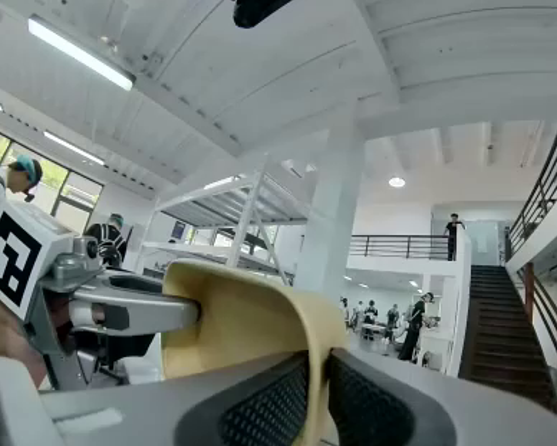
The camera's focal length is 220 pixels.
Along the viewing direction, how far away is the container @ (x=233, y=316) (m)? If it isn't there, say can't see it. 0.17
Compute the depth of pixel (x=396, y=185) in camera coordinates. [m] 5.65
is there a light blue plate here no
